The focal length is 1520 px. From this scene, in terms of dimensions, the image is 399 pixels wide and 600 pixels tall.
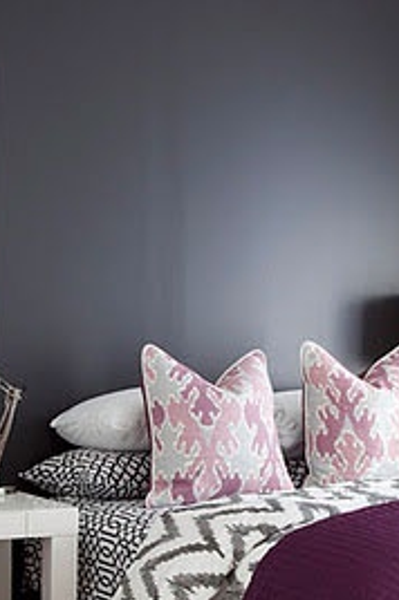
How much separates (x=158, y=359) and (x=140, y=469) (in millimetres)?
326

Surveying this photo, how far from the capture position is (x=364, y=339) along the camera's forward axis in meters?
5.08

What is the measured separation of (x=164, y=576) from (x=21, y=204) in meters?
1.66

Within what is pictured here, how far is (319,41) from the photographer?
5.06 meters

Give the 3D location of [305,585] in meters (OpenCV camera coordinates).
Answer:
(0.20, 0.54, 2.83)

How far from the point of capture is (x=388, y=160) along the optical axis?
5164 mm

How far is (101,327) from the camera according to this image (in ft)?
15.3

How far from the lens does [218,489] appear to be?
13.0 feet

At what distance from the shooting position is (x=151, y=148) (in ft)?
15.6

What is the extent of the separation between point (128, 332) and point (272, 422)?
2.31 ft

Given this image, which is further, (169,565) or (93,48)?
(93,48)

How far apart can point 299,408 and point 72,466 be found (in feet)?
2.28

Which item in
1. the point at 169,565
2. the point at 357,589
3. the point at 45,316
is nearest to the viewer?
the point at 357,589

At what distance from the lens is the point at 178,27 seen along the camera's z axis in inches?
190

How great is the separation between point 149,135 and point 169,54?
0.27m

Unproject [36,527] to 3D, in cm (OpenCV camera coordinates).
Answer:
(-40, 56, 372)

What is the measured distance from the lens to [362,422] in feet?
13.9

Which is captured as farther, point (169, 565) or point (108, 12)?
point (108, 12)

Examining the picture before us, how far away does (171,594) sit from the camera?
10.4 ft

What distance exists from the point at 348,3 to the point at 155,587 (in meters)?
2.54

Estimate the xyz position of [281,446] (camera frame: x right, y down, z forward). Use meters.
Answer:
(0.24, 0.42, 4.37)

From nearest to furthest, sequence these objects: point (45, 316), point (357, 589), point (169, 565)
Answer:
point (357, 589), point (169, 565), point (45, 316)

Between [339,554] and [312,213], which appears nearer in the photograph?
[339,554]
